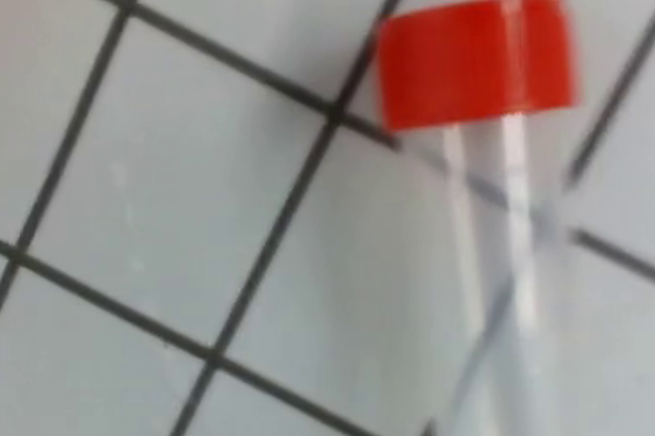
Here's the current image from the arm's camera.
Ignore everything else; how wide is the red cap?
0.7 inches

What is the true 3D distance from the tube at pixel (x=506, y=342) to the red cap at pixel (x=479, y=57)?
1.9 inches

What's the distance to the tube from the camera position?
7.4 inches

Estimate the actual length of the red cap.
1.2 inches

